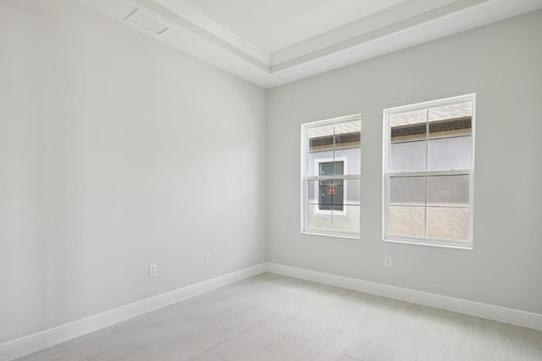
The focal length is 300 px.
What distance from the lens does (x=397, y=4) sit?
2.81 metres

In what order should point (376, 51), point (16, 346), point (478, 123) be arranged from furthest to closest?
point (376, 51) > point (478, 123) > point (16, 346)

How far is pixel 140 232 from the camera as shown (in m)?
2.97

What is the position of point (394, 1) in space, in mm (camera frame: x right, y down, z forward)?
(1163, -1681, 2774)

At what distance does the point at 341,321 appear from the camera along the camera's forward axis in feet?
8.93

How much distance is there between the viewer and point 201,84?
11.8ft

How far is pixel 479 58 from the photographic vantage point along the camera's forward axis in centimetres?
284

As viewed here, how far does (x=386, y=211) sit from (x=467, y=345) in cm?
152

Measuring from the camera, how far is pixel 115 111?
9.18ft

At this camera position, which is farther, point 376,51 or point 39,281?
point 376,51

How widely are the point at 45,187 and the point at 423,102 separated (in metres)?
3.63

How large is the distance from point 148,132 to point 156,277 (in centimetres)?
151

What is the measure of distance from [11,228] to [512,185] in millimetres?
4139

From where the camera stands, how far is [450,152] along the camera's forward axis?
10.1 ft

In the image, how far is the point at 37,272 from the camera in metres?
2.31

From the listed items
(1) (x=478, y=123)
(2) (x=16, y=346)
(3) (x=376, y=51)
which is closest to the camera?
(2) (x=16, y=346)

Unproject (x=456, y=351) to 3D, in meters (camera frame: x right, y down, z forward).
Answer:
(1.41, 1.30, 2.21)

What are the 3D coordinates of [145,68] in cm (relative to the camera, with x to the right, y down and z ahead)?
(-127, -113, 303)

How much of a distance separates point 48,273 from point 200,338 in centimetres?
131

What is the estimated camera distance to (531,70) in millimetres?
2592

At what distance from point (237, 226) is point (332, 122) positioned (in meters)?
1.91

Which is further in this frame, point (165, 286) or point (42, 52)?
point (165, 286)

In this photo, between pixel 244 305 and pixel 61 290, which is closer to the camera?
pixel 61 290
